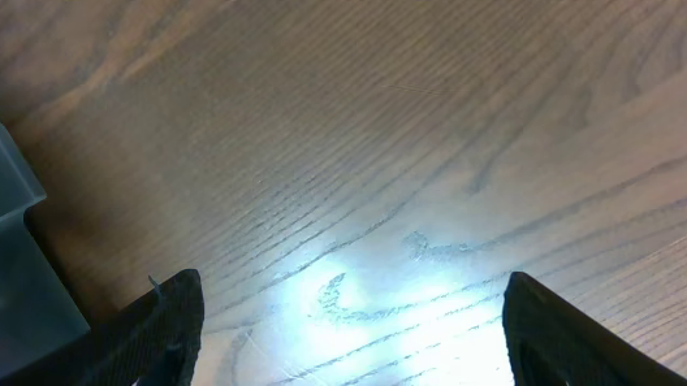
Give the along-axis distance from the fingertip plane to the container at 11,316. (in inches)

Around 4.2 in

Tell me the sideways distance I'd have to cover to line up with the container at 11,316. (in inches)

7.8 in left

